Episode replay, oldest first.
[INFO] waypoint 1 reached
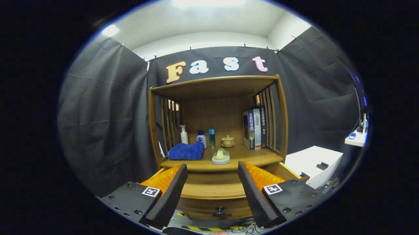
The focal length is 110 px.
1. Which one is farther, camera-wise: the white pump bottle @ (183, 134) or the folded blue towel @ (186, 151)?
In terms of distance to the camera, between the white pump bottle @ (183, 134) and the folded blue towel @ (186, 151) the larger belongs to the white pump bottle.
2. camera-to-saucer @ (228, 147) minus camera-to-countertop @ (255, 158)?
The depth gap between the countertop @ (255, 158) and the farther saucer @ (228, 147) is 22.4 centimetres.
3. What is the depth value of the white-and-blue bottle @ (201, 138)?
The white-and-blue bottle @ (201, 138) appears at a camera distance of 68.8 centimetres.
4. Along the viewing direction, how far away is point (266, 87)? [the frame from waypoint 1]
Point (266, 87) sits 50.2 centimetres from the camera.
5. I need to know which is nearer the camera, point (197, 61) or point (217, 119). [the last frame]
Between point (197, 61) and point (217, 119), the one closer to the camera is point (217, 119).
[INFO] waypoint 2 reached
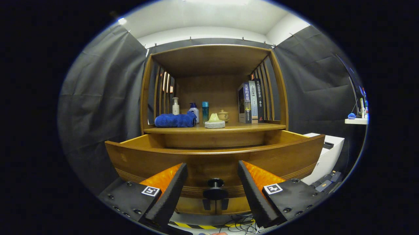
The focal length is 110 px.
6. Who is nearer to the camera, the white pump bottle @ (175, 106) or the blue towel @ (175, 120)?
Between the white pump bottle @ (175, 106) and the blue towel @ (175, 120), the lens is nearest to the blue towel.
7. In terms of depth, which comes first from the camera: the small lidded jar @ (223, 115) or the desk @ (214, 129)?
In this photo, of the small lidded jar @ (223, 115) and the desk @ (214, 129), the one closer to the camera is the desk.
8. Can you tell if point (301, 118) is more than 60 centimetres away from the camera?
yes
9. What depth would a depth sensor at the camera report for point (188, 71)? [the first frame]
The depth of point (188, 71) is 127.1 centimetres.
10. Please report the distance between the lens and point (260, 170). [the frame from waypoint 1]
Relative to the camera, point (260, 170) sits at a depth of 10.7 centimetres.
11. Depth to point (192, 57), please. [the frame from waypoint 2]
By my estimate, point (192, 57) is 46.4 centimetres from the camera.
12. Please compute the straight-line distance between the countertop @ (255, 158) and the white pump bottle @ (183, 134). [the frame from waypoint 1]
The vector from the countertop @ (255, 158) to the white pump bottle @ (183, 134) has a length of 48.7 centimetres.
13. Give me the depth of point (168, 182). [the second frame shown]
Point (168, 182) lies at roughly 8.5 centimetres from the camera.
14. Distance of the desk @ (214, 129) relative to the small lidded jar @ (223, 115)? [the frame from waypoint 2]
Straight-line distance, the small lidded jar @ (223, 115) to the desk @ (214, 129): 27.9 centimetres.
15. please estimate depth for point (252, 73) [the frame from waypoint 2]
Point (252, 73) sits 66.7 centimetres from the camera.
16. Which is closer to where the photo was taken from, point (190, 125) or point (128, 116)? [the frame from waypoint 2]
Between point (190, 125) and point (128, 116), the one that comes first in depth is point (190, 125).
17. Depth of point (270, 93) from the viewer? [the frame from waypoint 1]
The range from the camera to point (270, 93) is 46.8 centimetres.
